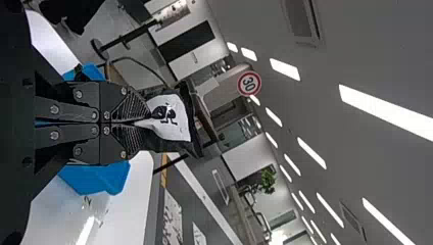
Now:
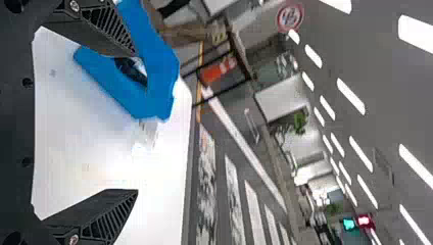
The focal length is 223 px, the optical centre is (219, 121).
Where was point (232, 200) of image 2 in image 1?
out of view
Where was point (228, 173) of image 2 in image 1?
[197, 243]
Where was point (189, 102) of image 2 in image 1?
[150, 168]
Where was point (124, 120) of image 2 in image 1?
[64, 197]
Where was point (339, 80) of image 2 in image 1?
[299, 138]
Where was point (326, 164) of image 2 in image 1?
[299, 224]
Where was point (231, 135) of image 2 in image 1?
[199, 198]
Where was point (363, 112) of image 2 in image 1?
[325, 167]
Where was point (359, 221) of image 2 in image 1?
out of view
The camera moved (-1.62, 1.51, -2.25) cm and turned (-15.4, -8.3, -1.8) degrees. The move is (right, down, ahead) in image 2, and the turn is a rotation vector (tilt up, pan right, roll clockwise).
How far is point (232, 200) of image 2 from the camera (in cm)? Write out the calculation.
Same point in image 1: out of view, so can't triangulate
Depth ≈ 302.0 cm
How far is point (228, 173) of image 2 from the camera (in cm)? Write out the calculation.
Same point in image 1: (197, 243)
Lens distortion: small
Corrected for the turn = (197, 243) rotated by (15.4, 8.3, 1.8) degrees = (228, 173)
Disparity in x = 228 − 228 = 0 px, too small to triangulate
Depth ≈ 330.2 cm
